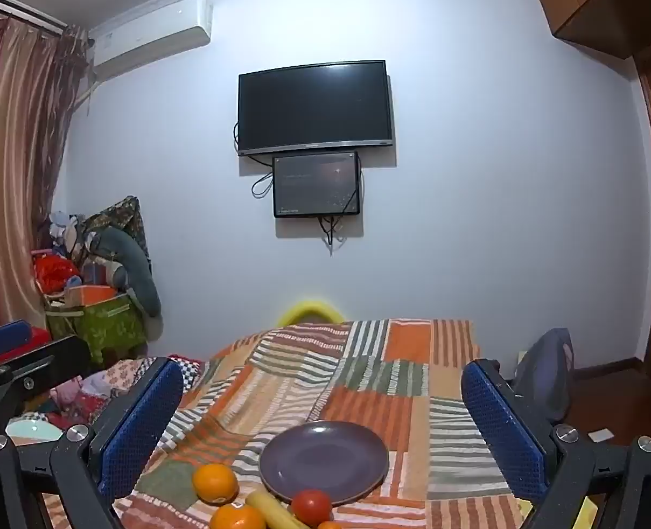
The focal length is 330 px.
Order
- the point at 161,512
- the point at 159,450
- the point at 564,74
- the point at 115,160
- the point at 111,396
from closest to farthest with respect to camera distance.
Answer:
the point at 161,512, the point at 159,450, the point at 111,396, the point at 564,74, the point at 115,160

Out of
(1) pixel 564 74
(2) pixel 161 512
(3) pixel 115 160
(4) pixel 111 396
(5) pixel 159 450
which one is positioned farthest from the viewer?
(3) pixel 115 160

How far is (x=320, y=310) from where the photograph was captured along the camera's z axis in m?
1.593

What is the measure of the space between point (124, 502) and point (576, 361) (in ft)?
6.999

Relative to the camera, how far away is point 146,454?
81 mm

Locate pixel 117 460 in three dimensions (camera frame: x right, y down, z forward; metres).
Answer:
(-0.056, 0.053, 0.066)

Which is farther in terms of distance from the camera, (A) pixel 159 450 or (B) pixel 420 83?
(B) pixel 420 83

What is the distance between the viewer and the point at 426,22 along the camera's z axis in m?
1.365

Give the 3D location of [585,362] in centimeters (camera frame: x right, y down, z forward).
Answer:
(156.5, 57.5, 148.1)

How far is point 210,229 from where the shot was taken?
5.372ft

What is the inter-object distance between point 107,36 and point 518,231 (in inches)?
106.96

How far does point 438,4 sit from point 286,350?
1870mm

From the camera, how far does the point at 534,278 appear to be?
57.90 inches

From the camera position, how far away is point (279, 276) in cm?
162.3

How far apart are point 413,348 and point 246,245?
107.7 cm

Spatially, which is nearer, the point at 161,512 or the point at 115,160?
the point at 161,512

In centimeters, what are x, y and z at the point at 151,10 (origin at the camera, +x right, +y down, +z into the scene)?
(-111.4, -165.1, 145.5)

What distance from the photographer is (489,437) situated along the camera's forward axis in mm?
91

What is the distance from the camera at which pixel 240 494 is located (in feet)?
1.230

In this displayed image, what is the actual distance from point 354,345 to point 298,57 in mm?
1447

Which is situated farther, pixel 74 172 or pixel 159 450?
pixel 74 172

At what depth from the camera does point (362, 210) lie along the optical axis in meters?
1.537

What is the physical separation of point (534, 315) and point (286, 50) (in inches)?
74.85
